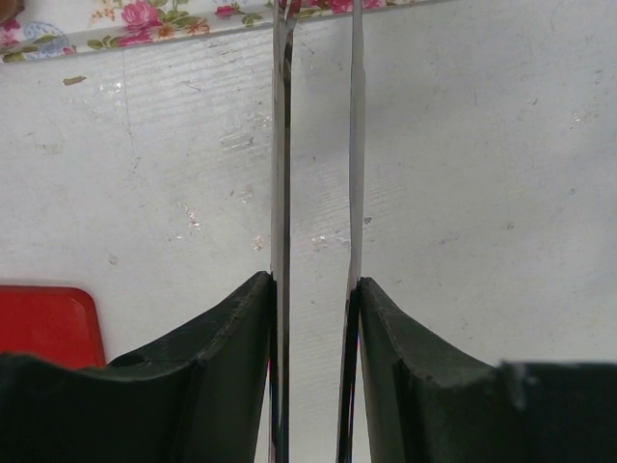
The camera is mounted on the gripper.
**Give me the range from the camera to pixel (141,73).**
The camera is 23 cm from pixel (141,73).

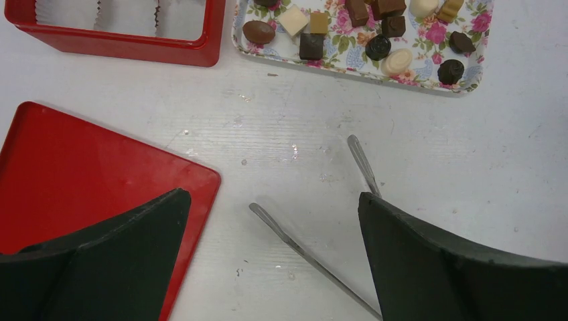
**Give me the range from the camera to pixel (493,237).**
The camera is 35 cm from pixel (493,237).

